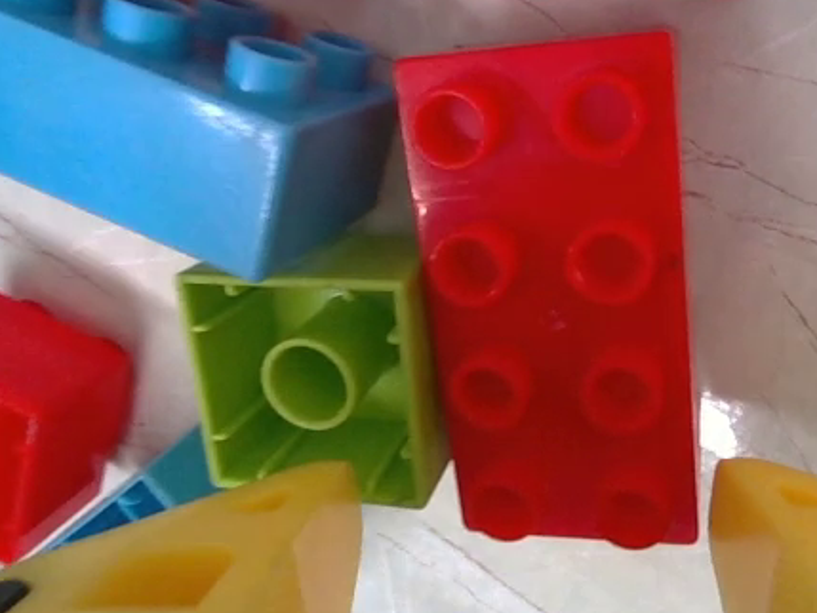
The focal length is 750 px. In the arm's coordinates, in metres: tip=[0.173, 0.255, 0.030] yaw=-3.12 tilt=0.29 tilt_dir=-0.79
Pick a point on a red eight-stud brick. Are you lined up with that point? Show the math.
Red eight-stud brick: pixel (549, 292)
Where the gripper would land: (537, 485)
Gap right in the image ~ 0.003 m
Gap up in the image ~ 0.026 m
Image right, in the arm's axes = (cos(yaw), sin(yaw)) = (cos(-3.12), sin(-3.12)) = (-1.000, -0.022)
Image up, in the arm's axes = (-sin(yaw), cos(yaw)) = (0.022, -1.000)
Move = gap right * image right + gap up * image up = 0.003 * (-1.000, -0.022) + 0.026 * (0.022, -1.000) = (-0.002, -0.026) m
Goal = tip + move = (0.173, 0.255) + (-0.002, -0.026) = (0.171, 0.229) m
Distance to move = sqrt((-0.002)**2 + (-0.026)**2) = 0.026 m
Lined up (within 0.02 m)? 0.026 >= 0.02, so no
